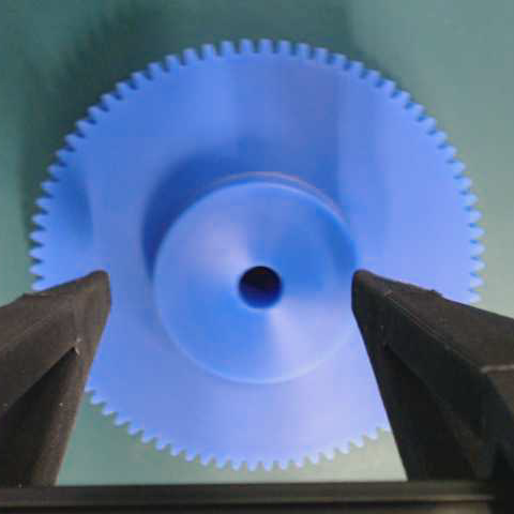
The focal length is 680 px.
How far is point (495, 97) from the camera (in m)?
0.190
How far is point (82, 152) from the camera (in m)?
0.181
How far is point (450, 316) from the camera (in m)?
0.120
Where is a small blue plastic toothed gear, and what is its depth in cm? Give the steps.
Location: (256, 257)
Opposite edges: (129, 429), (369, 71)
Span in pixels = √((369 - 129)² + (429 - 71)²) = 431 px
True span ≈ 12.5 cm
Distance from the camera = focal length · true span / span in pixels = 680 · 12.5 / 431 = 19.7 cm
